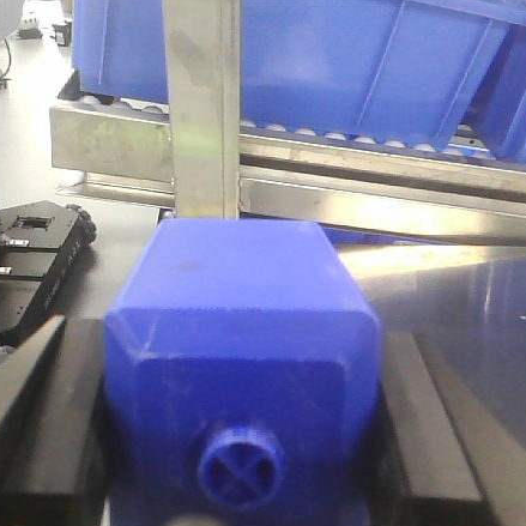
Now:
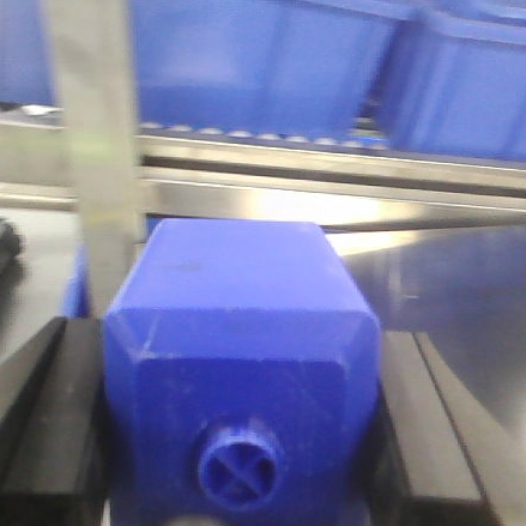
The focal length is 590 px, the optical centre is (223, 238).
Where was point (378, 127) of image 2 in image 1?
[478, 136]
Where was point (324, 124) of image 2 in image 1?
[425, 130]
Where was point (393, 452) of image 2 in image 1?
on the gripper
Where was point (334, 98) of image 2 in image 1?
[438, 104]
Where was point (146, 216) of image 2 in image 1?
[239, 214]
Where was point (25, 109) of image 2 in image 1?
[126, 103]
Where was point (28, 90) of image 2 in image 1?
[129, 84]
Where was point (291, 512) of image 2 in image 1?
moved
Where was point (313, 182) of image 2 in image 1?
[412, 190]
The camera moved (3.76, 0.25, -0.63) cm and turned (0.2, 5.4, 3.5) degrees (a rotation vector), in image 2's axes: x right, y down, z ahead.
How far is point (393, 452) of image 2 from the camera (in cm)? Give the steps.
Match in image 1: it moves with the camera, so can't triangulate
Depth: about 8.0 cm
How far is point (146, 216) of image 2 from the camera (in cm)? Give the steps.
Match in image 1: (239, 214)
Lens distortion: small
Without the rotation = (239, 214) rotated by (-0.2, -5.4, -3.5) degrees = (182, 217)
Parallax in x = 182 - 146 = 36 px
Pixels from centre = 182 - 223 = -41 px
Depth = (focal length * move right - pixels from centre * move ahead) / parallax = (590 * 3.76 - (-41) * (-0.63)) / 36 = (2218.4 - 25.83) / 36 = 2192.57 / 36 = 60.9 cm
